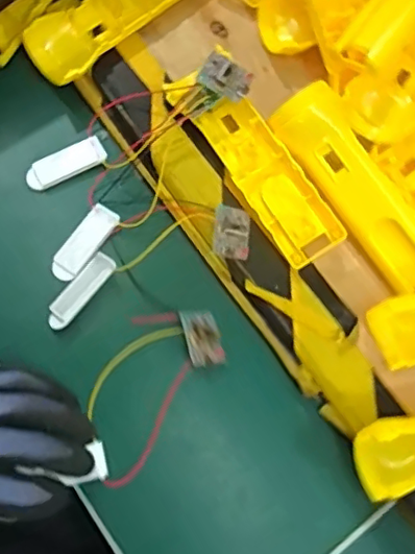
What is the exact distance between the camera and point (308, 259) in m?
0.413

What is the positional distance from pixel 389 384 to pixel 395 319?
0.043 m

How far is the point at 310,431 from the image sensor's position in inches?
16.28

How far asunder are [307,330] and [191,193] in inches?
4.83

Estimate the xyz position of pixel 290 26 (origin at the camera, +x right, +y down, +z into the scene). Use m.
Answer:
(0.063, -0.192, 0.452)

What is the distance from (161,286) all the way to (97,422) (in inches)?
4.02

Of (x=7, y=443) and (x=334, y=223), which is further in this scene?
(x=334, y=223)

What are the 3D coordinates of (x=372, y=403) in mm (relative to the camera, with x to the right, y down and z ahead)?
(106, 80, 406)

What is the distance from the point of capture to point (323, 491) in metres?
0.409

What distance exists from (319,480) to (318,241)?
0.156m

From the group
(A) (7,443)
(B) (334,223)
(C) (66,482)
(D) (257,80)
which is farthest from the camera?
(D) (257,80)

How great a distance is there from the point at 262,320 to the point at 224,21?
23.9 cm

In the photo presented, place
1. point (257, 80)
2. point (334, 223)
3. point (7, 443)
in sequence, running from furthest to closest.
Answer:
1. point (257, 80)
2. point (334, 223)
3. point (7, 443)

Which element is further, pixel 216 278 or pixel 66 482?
pixel 216 278

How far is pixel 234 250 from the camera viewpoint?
1.350ft

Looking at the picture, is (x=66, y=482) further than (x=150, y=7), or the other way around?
(x=150, y=7)

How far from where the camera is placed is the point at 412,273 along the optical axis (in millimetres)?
407

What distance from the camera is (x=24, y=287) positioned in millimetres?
404

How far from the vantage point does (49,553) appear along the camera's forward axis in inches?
18.41

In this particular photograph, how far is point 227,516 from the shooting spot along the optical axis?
400 mm

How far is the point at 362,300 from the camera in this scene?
42.3 centimetres

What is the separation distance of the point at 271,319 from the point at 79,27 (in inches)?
10.02

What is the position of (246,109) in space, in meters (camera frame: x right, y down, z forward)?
(0.027, -0.118, 0.415)
